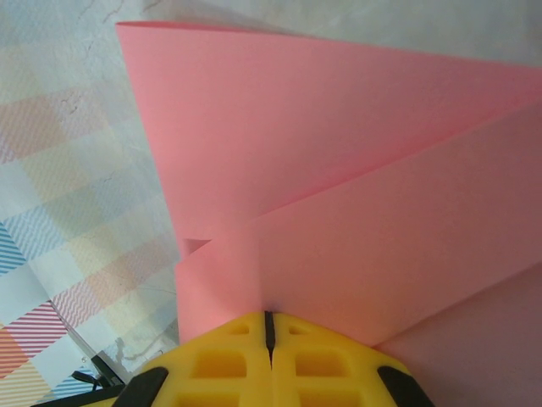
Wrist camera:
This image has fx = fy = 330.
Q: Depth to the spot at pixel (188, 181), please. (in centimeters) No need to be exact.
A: 8 centimeters from the camera.
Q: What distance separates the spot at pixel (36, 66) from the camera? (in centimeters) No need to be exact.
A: That's 12 centimeters.
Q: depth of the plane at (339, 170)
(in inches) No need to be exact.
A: Roughly 2 inches from the viewpoint.
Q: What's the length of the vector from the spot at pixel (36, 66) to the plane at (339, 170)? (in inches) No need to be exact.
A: The distance is about 5 inches.
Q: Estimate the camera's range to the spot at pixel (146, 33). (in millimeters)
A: 62 millimeters from the camera.
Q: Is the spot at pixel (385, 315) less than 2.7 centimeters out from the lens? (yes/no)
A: No.
